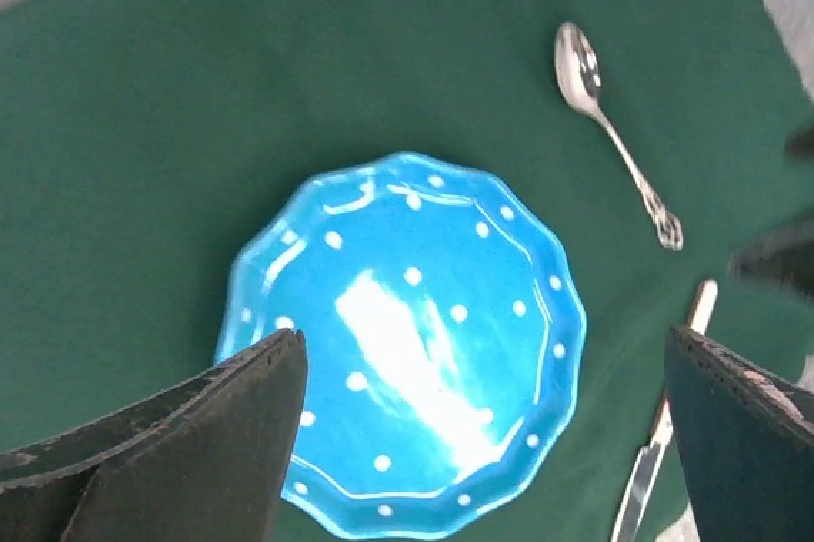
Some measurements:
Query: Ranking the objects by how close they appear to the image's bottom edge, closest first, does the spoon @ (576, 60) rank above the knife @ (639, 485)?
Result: no
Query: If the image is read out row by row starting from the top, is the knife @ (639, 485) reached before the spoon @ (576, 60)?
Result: no
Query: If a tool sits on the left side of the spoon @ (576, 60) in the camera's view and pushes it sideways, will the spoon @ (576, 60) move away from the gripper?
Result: yes
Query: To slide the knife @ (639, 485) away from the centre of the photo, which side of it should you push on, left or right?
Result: left
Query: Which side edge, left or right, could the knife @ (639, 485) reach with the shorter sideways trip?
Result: right
